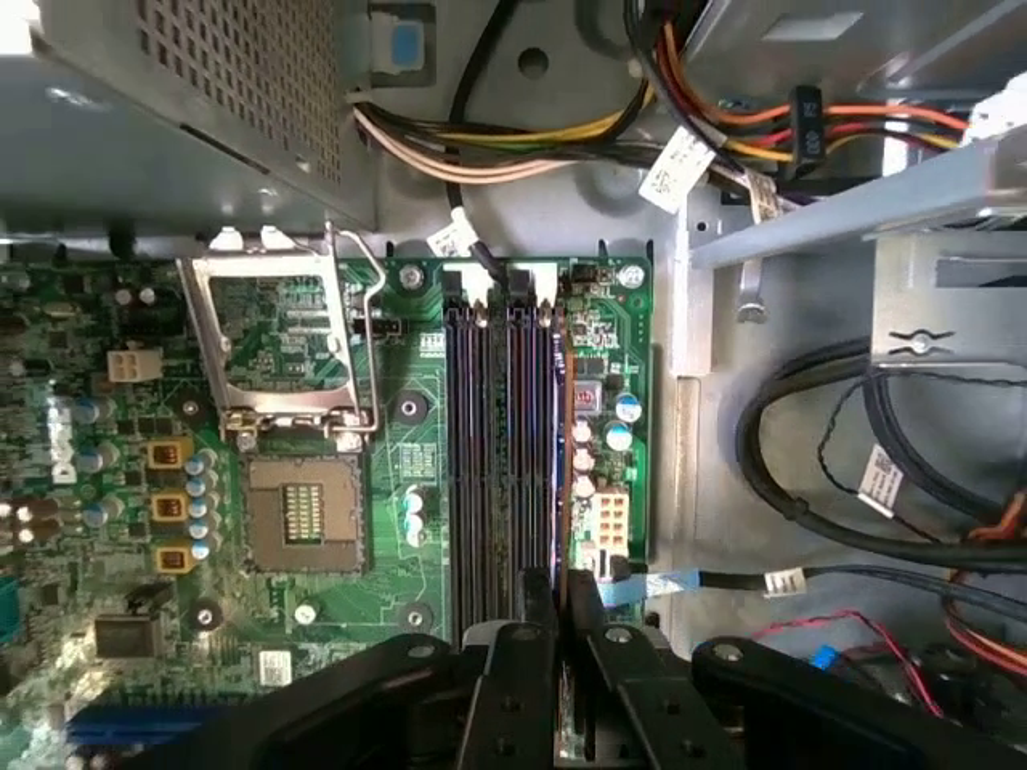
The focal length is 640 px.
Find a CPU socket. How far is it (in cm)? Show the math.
Pixel: (307, 520)
Endpoints: (247, 514), (363, 514)
Size in the image = 363 - 247 = 116 px
True size ≈ 4.0 cm
Distance from the camera = focal length · true size / size in the image = 640 · 4.0 / 116 = 22.1 cm
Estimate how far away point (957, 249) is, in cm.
16.4
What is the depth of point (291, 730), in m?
0.082
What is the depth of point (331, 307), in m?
0.191
